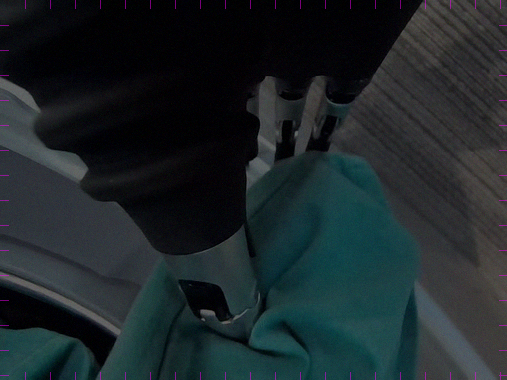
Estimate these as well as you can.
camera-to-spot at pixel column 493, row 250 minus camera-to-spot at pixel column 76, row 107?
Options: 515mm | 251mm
251mm

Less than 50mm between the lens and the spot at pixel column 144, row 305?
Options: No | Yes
No

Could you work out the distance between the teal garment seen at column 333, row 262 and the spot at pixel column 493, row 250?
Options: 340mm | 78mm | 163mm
340mm

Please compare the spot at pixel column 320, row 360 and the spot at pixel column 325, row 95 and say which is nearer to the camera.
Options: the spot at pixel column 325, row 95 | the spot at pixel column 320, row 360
the spot at pixel column 320, row 360

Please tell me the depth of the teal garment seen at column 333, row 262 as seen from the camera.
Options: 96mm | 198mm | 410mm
96mm

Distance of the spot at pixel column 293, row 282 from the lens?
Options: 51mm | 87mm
87mm

